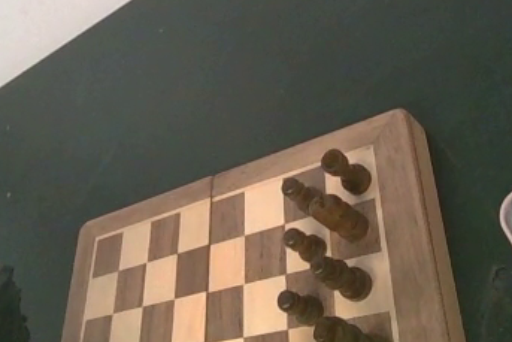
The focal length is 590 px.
Give me the side offset to the board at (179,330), measured from the fingertips. In millimetres, please.

41 millimeters left

How much reach is still needed along the approach axis to get level with the board in millimetres?

191 millimeters

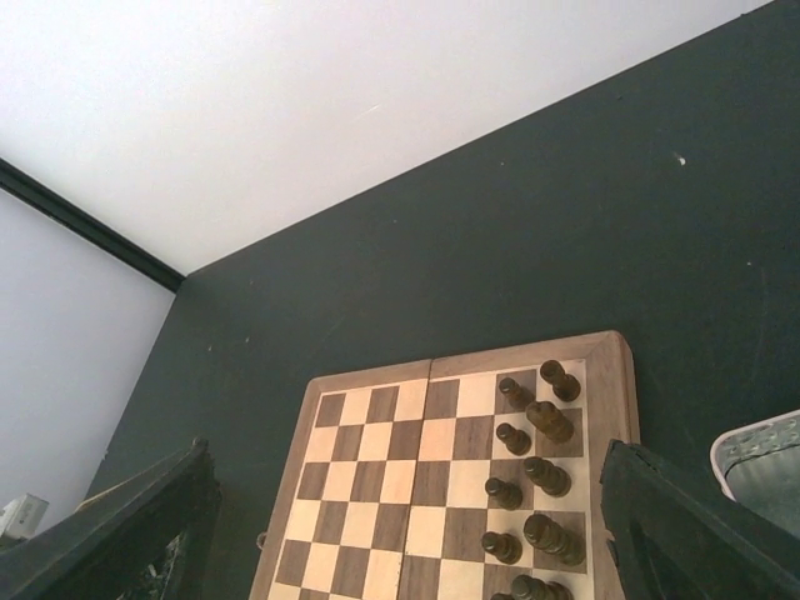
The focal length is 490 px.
Give me the side offset to the board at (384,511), measured from the fingertips. In millimetres, please.

14 millimeters left

How much reach is still needed along the approach axis to get level with the board in millimetres?

173 millimeters

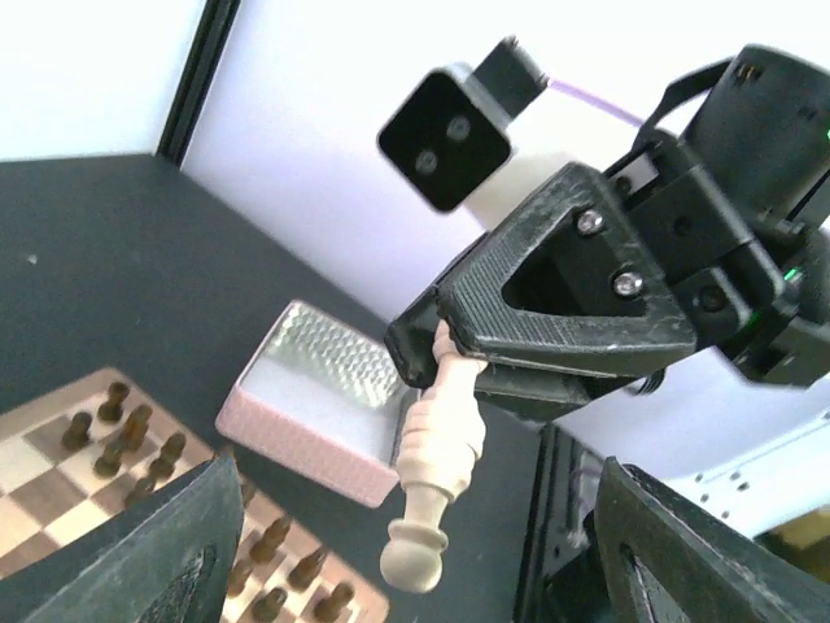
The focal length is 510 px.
Give me the side offset to the pale pawn, measured from the fingertips. In millimetres, please.

4 millimeters right

How much reach is still needed along the approach axis to get level with the pale pawn in millimetres?

9 millimeters

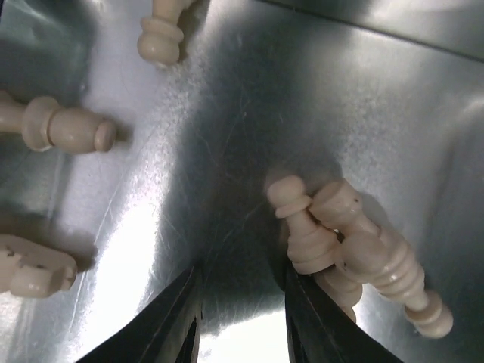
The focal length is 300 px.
Give me the side offset to the pale pawn at (311,243), measured from the fingertips. In millimetres, please.

19 millimeters right

